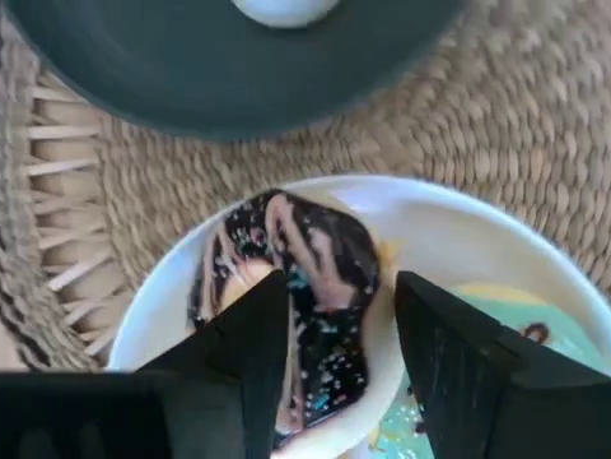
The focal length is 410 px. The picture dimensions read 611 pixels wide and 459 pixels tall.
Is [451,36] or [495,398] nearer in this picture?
[495,398]

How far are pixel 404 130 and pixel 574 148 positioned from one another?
6.3 cm

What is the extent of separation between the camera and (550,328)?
0.13m

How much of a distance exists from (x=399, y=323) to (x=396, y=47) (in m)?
0.10

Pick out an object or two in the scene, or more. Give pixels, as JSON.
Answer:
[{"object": "chocolate-and-white donut", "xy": [297, 287]}]

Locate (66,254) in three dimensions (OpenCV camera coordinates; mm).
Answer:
(-110, 11, 190)

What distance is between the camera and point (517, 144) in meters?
0.16

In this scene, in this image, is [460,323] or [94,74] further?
[94,74]

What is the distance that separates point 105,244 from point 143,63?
8.1 cm

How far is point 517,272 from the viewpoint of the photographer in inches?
5.75

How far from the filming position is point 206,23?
16.1cm

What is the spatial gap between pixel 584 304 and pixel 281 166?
0.391 ft

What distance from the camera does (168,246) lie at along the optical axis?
181 mm

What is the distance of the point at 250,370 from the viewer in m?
0.06

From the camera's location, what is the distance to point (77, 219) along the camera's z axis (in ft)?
0.62

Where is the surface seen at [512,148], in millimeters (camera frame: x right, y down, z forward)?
(79, -31, 157)

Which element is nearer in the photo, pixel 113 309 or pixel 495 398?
pixel 495 398

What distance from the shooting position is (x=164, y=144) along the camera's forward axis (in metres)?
0.18
